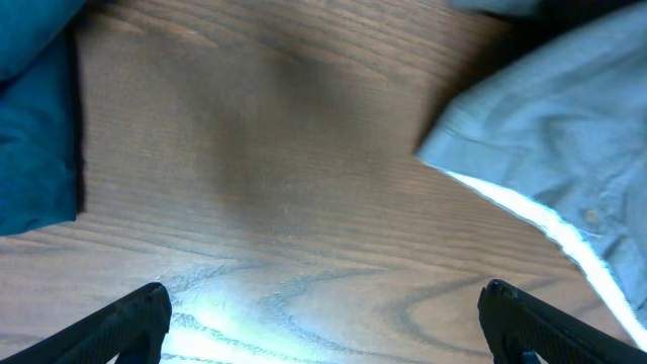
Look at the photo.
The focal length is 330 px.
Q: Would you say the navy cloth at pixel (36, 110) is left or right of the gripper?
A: left
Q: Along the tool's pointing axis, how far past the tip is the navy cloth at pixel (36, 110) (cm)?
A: 14.5 cm
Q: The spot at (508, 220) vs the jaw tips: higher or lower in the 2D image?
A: higher
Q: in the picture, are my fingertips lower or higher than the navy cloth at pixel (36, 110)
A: lower
